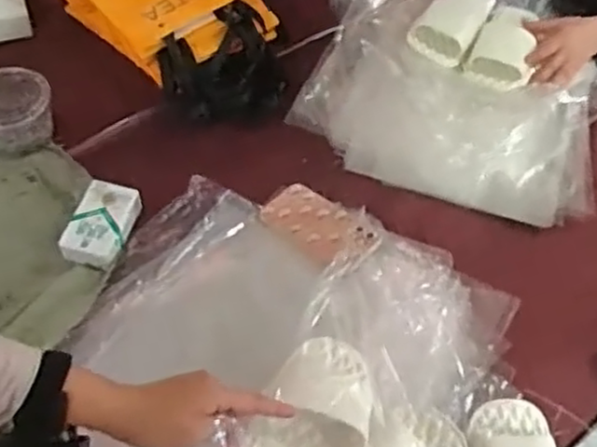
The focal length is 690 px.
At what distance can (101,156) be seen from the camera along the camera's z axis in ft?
3.231

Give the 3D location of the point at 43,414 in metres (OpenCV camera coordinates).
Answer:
(-0.193, 0.145, 0.528)

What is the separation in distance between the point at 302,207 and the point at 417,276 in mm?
187

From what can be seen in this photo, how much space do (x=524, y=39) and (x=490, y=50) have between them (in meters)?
0.055

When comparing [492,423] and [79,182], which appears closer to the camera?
[492,423]

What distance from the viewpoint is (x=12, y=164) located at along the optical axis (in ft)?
3.110

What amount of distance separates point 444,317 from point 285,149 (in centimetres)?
35.8

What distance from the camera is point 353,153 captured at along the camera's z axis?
39.04 inches

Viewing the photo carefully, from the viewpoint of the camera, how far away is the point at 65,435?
0.530 m

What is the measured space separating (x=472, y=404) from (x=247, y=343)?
0.270 metres

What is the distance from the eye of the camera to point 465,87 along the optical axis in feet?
3.310

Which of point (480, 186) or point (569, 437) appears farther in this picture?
point (480, 186)

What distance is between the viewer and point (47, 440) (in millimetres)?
527

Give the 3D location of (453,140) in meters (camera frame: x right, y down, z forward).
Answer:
(0.214, -0.115, 0.955)

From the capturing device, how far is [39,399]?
0.529m

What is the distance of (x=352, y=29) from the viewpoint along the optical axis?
41.80 inches

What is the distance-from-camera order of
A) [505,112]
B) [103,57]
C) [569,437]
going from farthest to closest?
[103,57]
[505,112]
[569,437]

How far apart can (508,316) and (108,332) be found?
46.2 cm

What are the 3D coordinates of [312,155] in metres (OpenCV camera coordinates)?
(0.021, -0.099, 1.001)

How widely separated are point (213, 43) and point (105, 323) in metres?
0.456

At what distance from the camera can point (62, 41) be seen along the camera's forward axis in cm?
123.0

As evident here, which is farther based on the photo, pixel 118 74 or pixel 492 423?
pixel 118 74

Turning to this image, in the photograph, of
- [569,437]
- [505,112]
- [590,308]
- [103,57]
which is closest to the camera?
[569,437]
